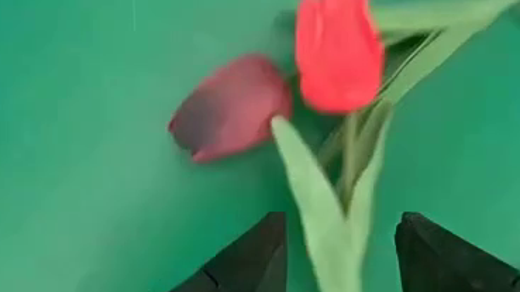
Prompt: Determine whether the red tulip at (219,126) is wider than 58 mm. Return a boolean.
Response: false

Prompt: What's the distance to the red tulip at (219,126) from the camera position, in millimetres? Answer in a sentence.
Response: The distance from the camera to the red tulip at (219,126) is 164 mm.

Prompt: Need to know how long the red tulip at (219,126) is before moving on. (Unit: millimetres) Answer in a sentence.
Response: The actual length of the red tulip at (219,126) is close to 44 mm.

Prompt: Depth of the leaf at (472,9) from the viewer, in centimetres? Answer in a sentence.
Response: The distance between the lens and the leaf at (472,9) is 18.5 cm.

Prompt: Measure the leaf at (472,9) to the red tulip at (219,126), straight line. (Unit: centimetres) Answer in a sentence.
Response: Measured in 3D, the distance from the leaf at (472,9) to the red tulip at (219,126) is 11.4 cm.

